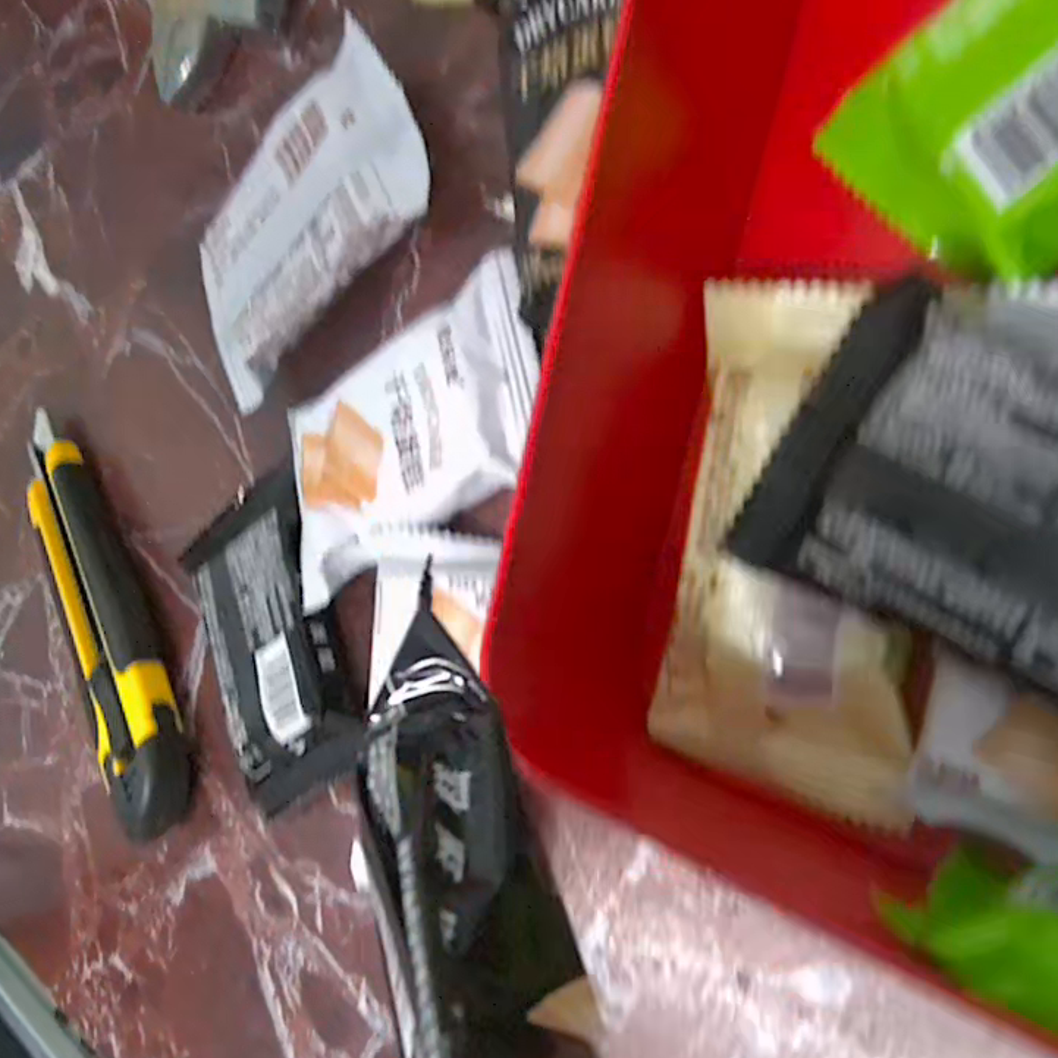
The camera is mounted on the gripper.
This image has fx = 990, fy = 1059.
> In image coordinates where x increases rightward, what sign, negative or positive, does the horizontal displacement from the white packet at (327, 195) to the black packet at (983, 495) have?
positive
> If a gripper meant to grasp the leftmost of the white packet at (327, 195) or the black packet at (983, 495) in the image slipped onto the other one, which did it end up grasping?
the black packet
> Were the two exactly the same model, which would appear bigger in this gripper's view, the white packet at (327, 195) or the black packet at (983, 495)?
the black packet
